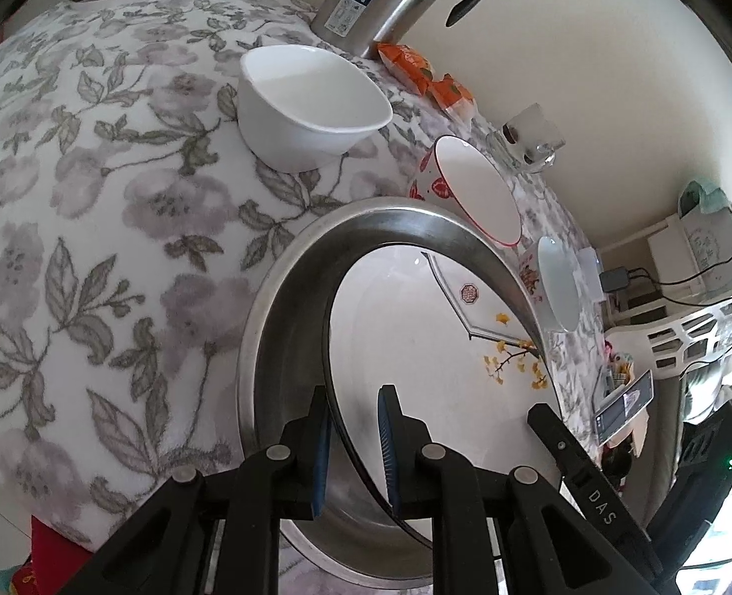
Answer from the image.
Question: please estimate depth for the surface at 506,151
Answer: ~41.1 cm

Question: what depth is the surface at 310,117 at
Answer: ~23.7 cm

Question: Quick check: how far is the surface at 109,235 from the surface at 310,117?
Answer: ~19.2 cm

Question: For the surface at 177,116 and the surface at 109,235, which is farther from the camera?
Answer: the surface at 177,116

